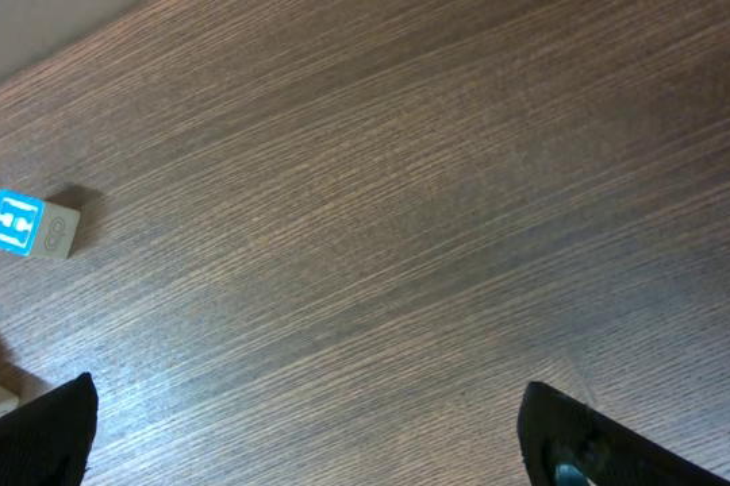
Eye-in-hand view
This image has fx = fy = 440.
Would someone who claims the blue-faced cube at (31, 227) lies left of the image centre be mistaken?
no
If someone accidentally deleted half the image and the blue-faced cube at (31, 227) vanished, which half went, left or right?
left
